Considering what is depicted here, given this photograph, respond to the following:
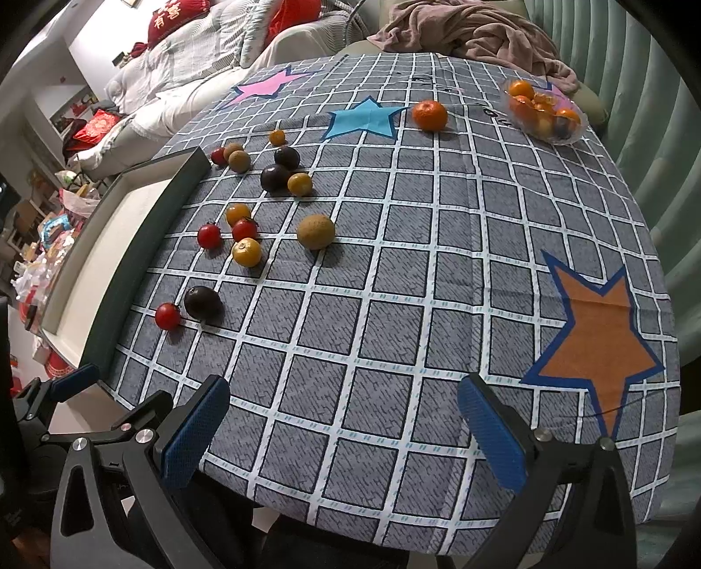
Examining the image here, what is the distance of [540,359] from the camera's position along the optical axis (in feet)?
0.444

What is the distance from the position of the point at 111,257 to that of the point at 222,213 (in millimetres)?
186

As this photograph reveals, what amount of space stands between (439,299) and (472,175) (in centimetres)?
13.2

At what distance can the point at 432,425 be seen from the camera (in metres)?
0.130

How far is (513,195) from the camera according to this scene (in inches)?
7.89

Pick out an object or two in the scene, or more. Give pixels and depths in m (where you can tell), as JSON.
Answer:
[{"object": "red tomato", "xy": [167, 316], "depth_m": 0.176}, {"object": "pink blanket", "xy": [473, 33]}, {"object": "empty white tray", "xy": [124, 245]}, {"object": "brown kiwi", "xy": [316, 231], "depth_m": 0.184}, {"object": "mandarin", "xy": [429, 115], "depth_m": 0.241}, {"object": "dark plum", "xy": [202, 301], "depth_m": 0.174}]

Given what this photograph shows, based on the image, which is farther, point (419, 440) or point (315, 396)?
point (315, 396)

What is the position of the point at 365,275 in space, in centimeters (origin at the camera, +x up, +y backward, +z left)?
(0.6, -18.3, -1.0)

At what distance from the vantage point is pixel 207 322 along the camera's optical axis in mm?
185

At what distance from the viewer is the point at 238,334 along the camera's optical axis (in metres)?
0.176

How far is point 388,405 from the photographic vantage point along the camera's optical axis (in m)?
0.140

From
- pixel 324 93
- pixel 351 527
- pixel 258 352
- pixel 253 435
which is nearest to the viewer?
pixel 351 527

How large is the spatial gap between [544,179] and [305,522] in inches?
13.46

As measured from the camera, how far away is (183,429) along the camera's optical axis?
0.066m

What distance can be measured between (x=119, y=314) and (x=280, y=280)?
176 mm

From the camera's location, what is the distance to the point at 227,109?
41.1 centimetres

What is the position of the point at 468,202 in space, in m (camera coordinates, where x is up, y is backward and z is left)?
(0.068, -0.202, -0.097)

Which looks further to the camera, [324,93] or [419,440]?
[324,93]
